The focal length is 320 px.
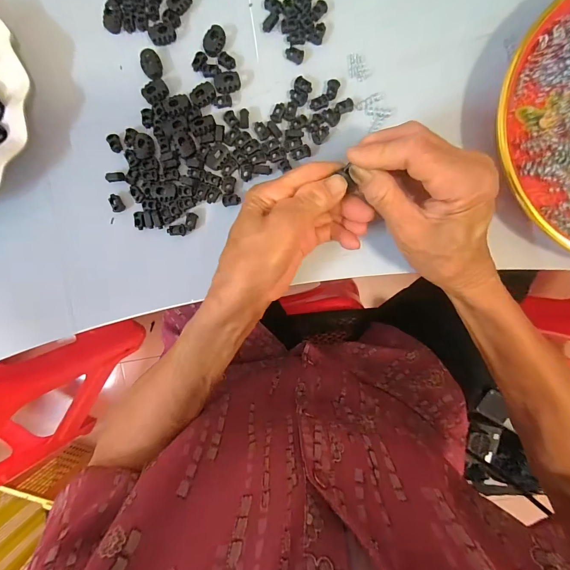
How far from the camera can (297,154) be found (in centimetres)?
26.2

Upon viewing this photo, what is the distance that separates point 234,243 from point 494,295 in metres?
0.183

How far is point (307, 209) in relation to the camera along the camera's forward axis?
213 mm

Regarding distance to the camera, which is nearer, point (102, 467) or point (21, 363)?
point (102, 467)

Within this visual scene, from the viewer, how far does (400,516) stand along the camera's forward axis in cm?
20.2

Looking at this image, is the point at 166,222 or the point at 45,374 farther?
the point at 45,374

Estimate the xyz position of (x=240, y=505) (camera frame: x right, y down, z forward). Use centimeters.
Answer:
(-2.8, 13.6, 20.4)

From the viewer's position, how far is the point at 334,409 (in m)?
0.310

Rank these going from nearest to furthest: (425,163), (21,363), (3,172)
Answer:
(425,163) → (3,172) → (21,363)

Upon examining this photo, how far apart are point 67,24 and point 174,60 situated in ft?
0.322

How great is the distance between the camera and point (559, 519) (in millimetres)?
260

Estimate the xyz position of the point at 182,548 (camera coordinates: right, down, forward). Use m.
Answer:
(-0.058, 0.146, 0.183)

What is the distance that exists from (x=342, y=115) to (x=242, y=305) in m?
0.180

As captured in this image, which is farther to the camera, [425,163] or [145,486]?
[145,486]

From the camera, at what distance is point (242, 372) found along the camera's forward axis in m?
0.367

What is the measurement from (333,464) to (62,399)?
135.2 centimetres

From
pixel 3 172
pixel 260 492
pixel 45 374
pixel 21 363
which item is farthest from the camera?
pixel 45 374

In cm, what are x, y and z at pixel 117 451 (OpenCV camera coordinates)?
(-13.6, 13.3, 25.9)

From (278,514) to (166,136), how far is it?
0.284 meters

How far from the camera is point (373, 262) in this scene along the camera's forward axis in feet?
0.906

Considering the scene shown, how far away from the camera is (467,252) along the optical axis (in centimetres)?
20.8

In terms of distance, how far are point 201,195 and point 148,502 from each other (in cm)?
22.4

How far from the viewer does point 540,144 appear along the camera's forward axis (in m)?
0.252
